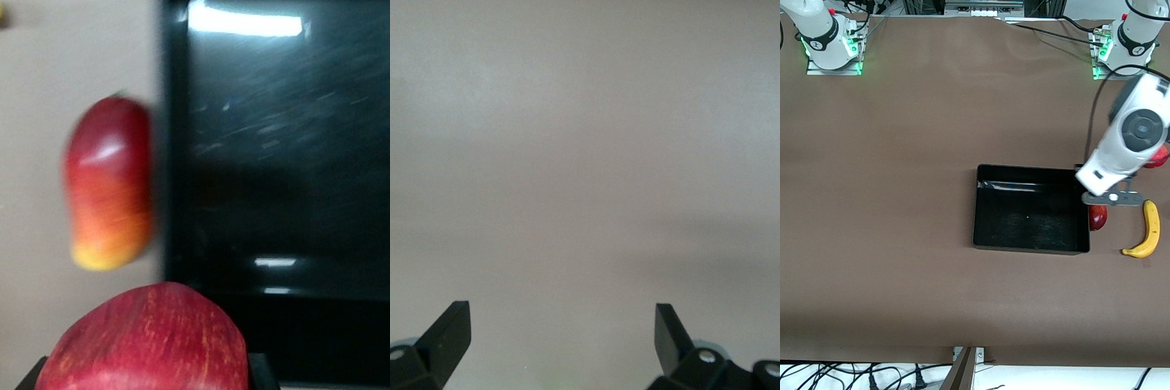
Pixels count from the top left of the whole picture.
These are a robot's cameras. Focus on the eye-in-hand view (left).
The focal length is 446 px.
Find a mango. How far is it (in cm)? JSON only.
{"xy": [110, 183], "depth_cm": 27.6}
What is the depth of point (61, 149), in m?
0.330
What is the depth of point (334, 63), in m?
0.297
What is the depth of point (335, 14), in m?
0.289
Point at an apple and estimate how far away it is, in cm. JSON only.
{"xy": [142, 385], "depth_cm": 11.3}
